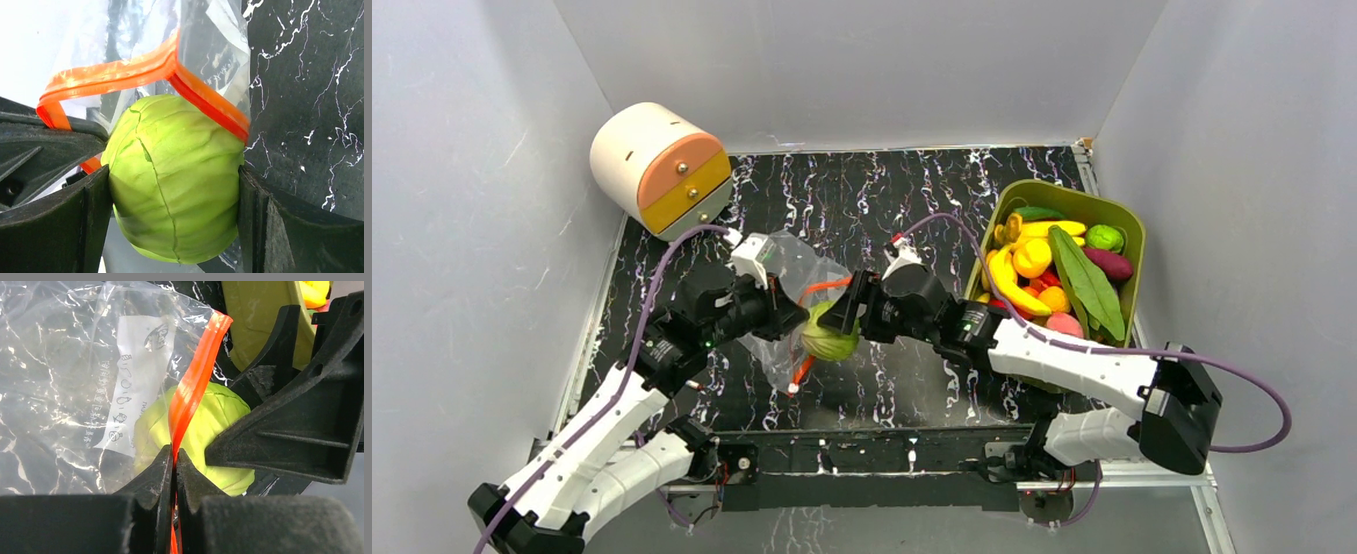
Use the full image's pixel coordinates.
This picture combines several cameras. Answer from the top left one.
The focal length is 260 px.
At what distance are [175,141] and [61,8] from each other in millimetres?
582

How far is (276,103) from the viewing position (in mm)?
289

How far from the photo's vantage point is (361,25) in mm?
222

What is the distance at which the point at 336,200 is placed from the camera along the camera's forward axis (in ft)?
0.81

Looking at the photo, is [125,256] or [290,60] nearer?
[290,60]

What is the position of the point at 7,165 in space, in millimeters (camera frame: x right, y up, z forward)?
(-104, -17, 156)

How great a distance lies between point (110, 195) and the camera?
137mm

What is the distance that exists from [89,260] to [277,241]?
0.253 ft

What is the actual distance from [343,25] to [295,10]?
0.175 ft

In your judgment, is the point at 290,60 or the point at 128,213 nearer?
the point at 128,213

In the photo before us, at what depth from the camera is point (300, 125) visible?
0.888ft

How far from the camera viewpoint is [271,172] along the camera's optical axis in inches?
11.83

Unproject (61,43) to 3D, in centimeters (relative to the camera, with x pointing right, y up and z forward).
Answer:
(-26.8, 20.8, 58.6)

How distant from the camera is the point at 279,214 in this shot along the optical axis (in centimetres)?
8.0

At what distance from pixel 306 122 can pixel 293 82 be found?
1.75 inches

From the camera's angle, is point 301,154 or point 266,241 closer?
point 266,241

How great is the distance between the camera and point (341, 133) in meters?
0.24
